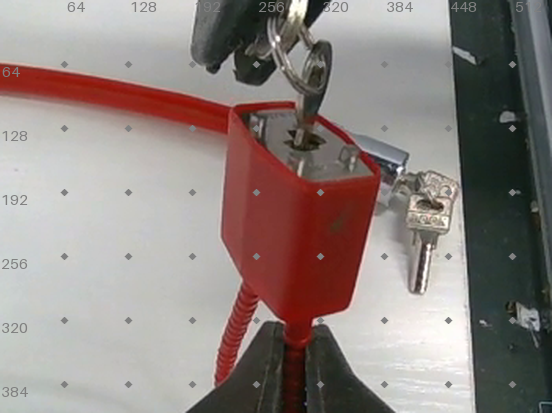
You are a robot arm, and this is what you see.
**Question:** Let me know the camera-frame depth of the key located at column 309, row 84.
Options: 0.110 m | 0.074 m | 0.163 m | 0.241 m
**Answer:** 0.110 m

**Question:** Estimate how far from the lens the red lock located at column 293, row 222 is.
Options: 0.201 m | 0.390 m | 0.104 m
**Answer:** 0.104 m

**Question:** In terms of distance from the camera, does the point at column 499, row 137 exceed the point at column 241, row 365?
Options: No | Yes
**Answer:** Yes

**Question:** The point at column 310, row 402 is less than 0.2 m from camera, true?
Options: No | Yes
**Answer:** Yes

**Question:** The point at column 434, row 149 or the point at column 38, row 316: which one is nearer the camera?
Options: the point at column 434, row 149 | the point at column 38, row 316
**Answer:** the point at column 38, row 316

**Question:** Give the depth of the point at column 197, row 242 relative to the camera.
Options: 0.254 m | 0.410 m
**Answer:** 0.254 m

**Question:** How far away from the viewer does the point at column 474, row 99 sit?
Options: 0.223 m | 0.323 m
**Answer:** 0.323 m

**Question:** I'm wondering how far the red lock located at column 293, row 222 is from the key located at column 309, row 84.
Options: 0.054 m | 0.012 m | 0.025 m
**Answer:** 0.025 m

